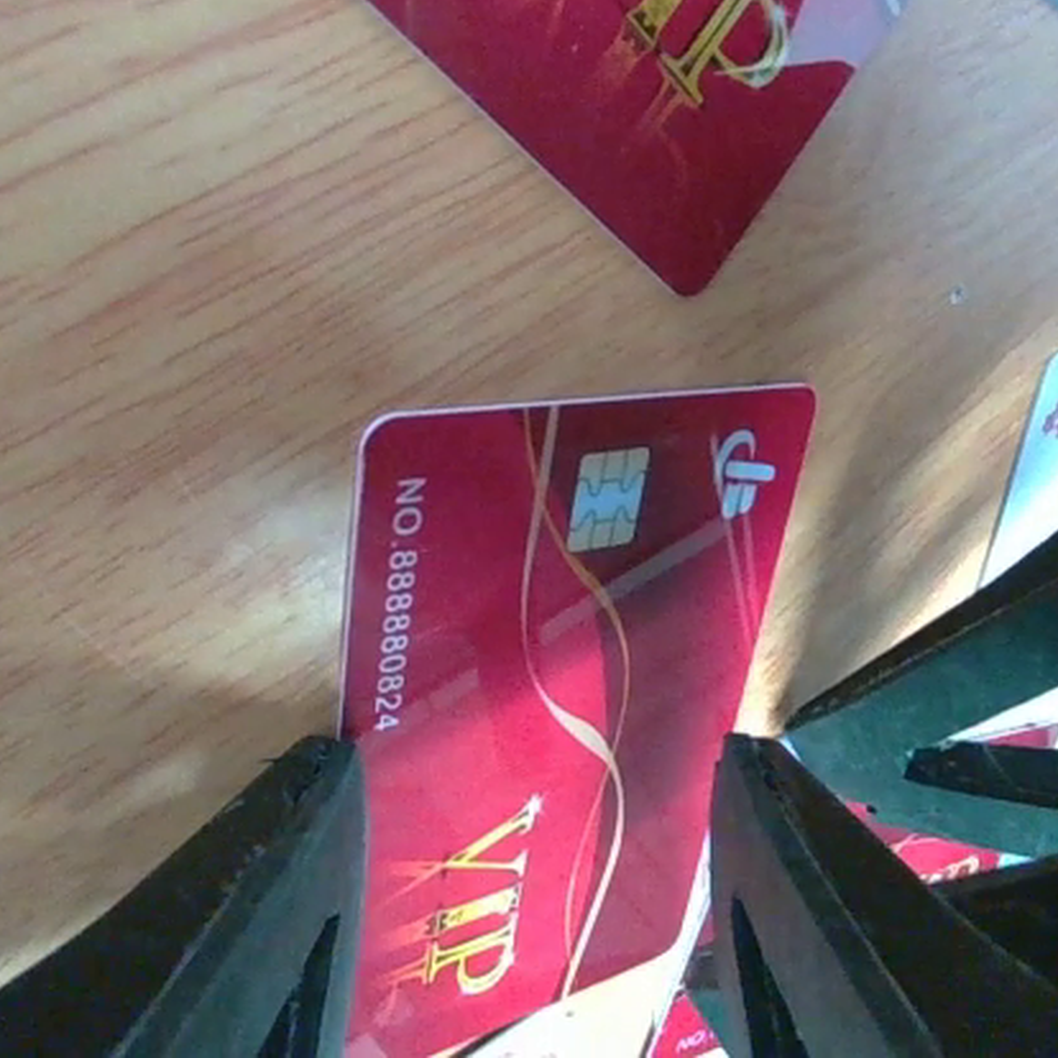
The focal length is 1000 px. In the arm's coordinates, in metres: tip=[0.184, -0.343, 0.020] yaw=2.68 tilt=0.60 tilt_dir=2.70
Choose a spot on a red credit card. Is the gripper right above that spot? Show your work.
Red credit card: pixel (566, 560)
Spot straight below the gripper: (477, 724)
Offset right in the image ≈ 0.011 m
Offset up in the image ≈ 0.017 m
Image right, in the arm's axes = (cos(yaw), sin(yaw)) = (cos(2.68), sin(2.68)) = (-0.895, 0.445)
Image up, in the arm's axes = (-sin(yaw), cos(yaw)) = (-0.445, -0.895)
Move = offset right × image right + offset up × image up = 0.011 × (-0.895, 0.445) + 0.017 × (-0.445, -0.895) = (-0.017, -0.010) m
Target = tip + move = (0.184, -0.343) + (-0.017, -0.010) = (0.167, -0.353) m
Distance to move = √((-0.017)² + (-0.010)²) = 0.01972 m
Lined up (within 0.02 m)? 0.01972 < 0.02, so yes
